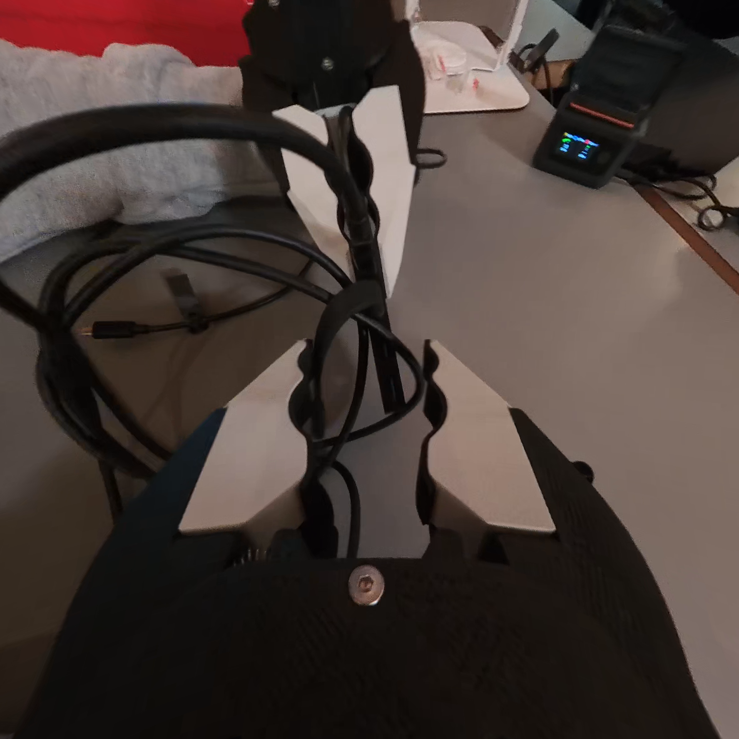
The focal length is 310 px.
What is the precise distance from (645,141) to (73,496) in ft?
2.011

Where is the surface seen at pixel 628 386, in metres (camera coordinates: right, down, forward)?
(0.181, 0.012, 0.217)

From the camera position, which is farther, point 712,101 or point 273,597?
point 712,101

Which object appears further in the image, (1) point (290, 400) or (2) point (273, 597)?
(1) point (290, 400)

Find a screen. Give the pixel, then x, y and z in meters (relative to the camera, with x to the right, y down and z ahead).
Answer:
(575, 147), at (0.192, -0.206, 0.288)

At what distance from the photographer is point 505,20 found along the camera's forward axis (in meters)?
0.474

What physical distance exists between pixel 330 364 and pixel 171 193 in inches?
7.20

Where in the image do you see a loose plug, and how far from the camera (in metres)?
[108,331], 0.197 metres

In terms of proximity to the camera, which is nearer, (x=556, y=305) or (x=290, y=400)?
(x=290, y=400)

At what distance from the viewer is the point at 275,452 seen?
7.9cm

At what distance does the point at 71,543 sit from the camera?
159 mm

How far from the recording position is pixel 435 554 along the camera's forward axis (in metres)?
0.058

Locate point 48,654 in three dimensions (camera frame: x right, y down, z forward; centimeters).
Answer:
(-14.6, 12.9, 14.1)

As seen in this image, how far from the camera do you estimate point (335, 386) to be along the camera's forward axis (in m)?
0.205

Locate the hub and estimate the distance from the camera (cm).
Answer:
(386,360), 14.3 cm

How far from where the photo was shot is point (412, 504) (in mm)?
177

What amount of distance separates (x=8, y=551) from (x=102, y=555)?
17.4 centimetres

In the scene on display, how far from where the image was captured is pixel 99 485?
17.1 centimetres

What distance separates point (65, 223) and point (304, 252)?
216mm

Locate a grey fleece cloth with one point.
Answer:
(100, 100)

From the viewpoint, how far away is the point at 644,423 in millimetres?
205
